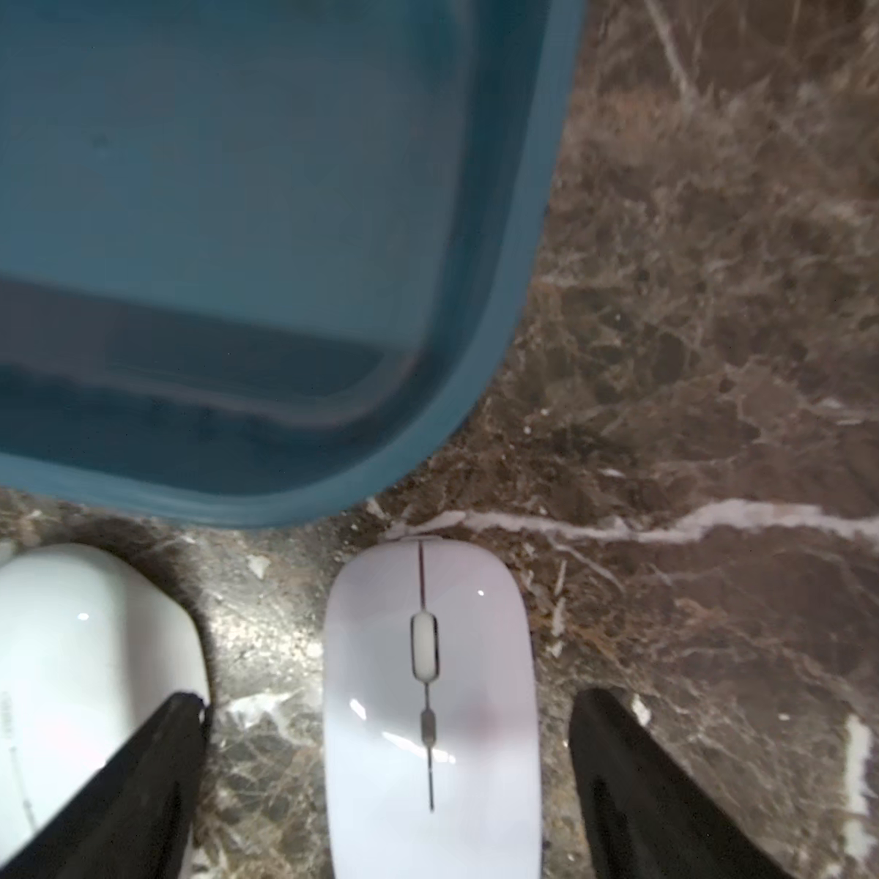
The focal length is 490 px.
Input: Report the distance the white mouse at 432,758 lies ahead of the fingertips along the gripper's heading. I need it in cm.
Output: Around 1.7 cm
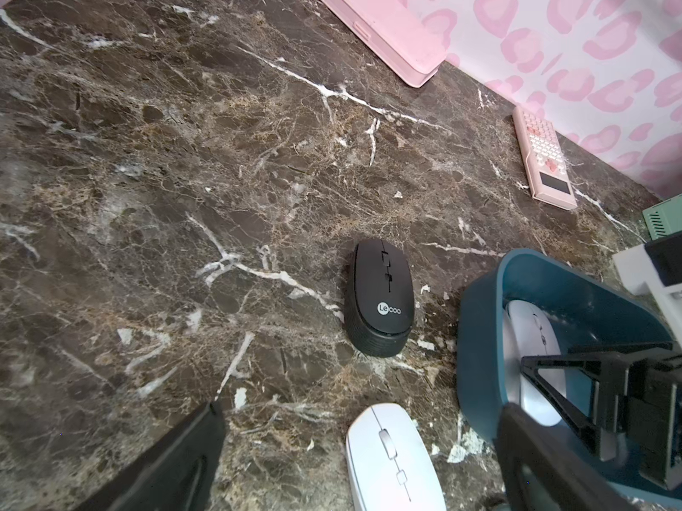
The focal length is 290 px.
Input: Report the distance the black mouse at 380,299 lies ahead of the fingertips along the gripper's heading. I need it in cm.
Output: Around 12.6 cm
